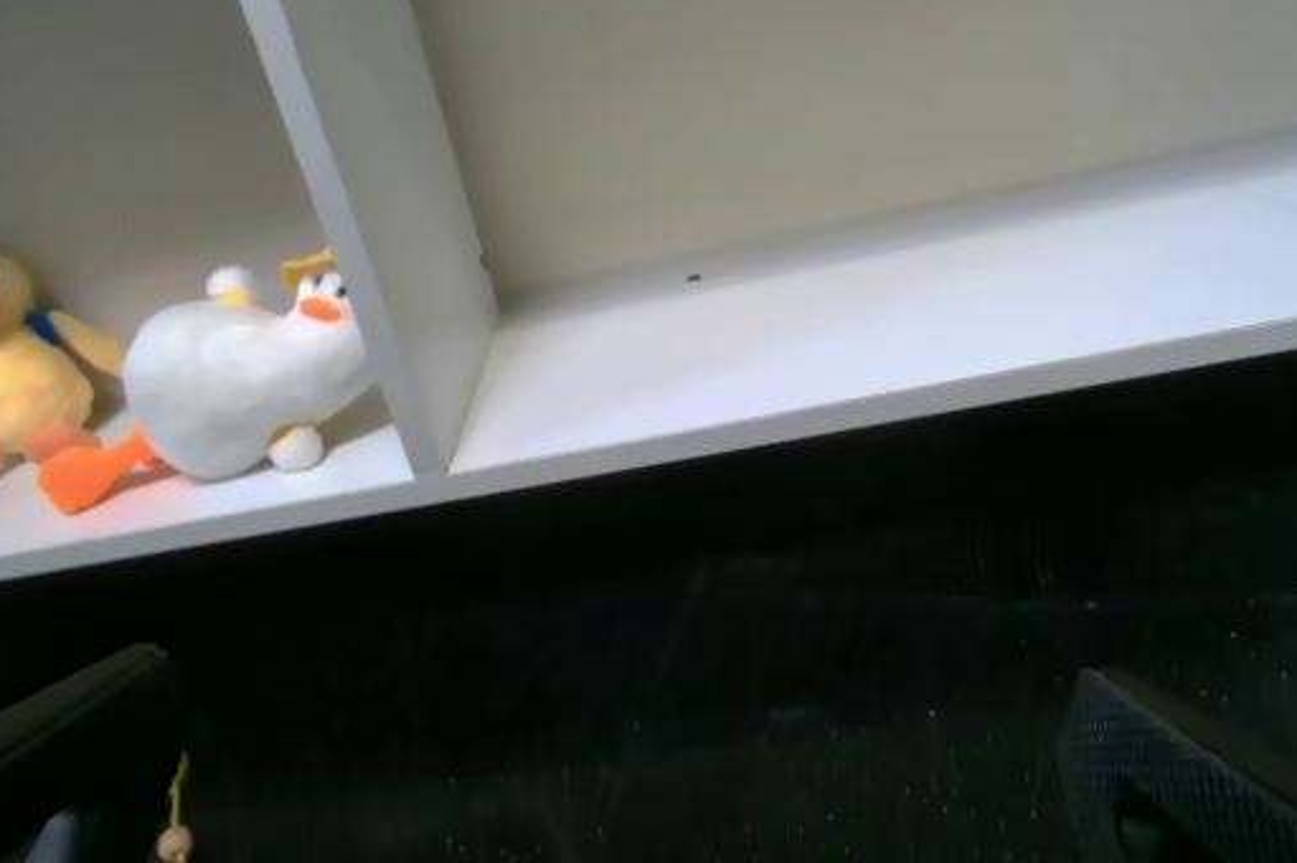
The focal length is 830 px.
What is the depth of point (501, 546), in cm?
42.1
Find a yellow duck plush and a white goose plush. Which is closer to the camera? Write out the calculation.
Yellow duck plush: at (3, 369), depth ≈ 42.0 cm
White goose plush: at (244, 371), depth ≈ 33.3 cm
Depths: 33.3 < 42.0
Closer to the camera: white goose plush
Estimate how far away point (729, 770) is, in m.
0.28
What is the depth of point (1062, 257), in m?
0.37
